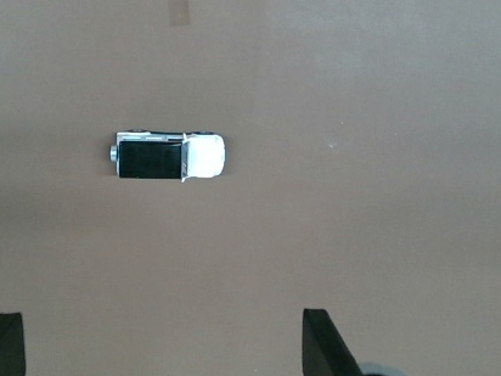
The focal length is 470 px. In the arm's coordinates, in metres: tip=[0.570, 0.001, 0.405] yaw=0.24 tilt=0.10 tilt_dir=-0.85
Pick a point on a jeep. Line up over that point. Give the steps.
Jeep: at (169, 156)
Going straight down, the gripper lands at: (171, 137)
Error right in the picture ≈ -0.002 m
Error up in the picture ≈ -0.019 m
Picture right, in the arm's axes = (cos(yaw), sin(yaw)) = (cos(0.24), sin(0.24)) = (0.971, 0.238)
Picture up, in the arm's axes = (-sin(yaw), cos(yaw)) = (-0.238, 0.971)
Move = error right × picture right + error up × picture up = -0.002 × (0.971, 0.238) + (-0.019) × (-0.238, 0.971) = (0.003, -0.019) m
Target = tip + move = (0.570, 0.001) + (0.003, -0.019) = (0.573, -0.018) m
Length of the move = √(0.003² + (-0.019)²) = 0.019 m
Already lined up (within 0.02 m)? 0.019 < 0.02, so yes
